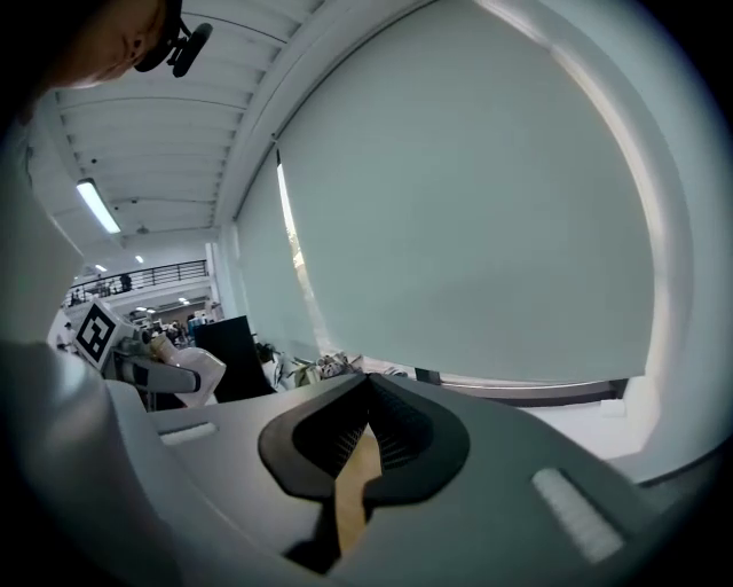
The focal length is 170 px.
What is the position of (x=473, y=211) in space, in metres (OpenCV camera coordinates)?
(0.347, -0.256, 0.495)

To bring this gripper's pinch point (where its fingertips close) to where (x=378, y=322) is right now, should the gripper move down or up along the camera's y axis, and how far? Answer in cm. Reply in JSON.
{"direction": "down", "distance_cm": 11.8}

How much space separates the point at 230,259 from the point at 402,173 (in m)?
2.818

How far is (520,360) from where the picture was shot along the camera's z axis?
0.453 metres

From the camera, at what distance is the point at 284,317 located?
1.557 m

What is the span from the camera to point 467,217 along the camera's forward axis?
0.512 metres

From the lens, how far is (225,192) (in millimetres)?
1698

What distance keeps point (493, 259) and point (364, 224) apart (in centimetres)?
56.1

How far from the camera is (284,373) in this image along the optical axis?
1.463 meters

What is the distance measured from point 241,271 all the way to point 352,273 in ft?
7.916

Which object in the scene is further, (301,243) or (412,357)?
(301,243)

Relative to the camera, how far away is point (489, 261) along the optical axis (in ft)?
1.625

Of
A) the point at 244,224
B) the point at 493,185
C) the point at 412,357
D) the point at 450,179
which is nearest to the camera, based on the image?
the point at 493,185

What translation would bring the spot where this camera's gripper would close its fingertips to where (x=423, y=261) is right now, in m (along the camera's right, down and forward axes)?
(0.217, -0.157, 0.542)

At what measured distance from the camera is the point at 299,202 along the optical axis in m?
1.086

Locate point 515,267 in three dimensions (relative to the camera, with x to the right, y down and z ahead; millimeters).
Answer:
(458, -65, 442)

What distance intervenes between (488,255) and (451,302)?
0.211 meters

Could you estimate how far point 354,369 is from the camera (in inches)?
36.64

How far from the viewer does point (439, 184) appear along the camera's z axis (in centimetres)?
54.5

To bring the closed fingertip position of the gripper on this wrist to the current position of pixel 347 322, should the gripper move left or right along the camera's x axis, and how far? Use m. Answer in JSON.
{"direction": "left", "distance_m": 0.118}

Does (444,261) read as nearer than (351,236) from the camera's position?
Yes

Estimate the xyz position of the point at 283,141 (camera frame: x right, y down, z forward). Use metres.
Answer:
(-0.726, -1.251, 1.118)

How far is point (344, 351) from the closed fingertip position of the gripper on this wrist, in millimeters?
1052

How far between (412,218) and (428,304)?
0.345 metres

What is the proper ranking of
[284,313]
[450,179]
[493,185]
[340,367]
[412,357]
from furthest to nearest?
1. [284,313]
2. [340,367]
3. [412,357]
4. [450,179]
5. [493,185]

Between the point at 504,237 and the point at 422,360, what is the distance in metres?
0.591

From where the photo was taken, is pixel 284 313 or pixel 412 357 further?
pixel 284 313
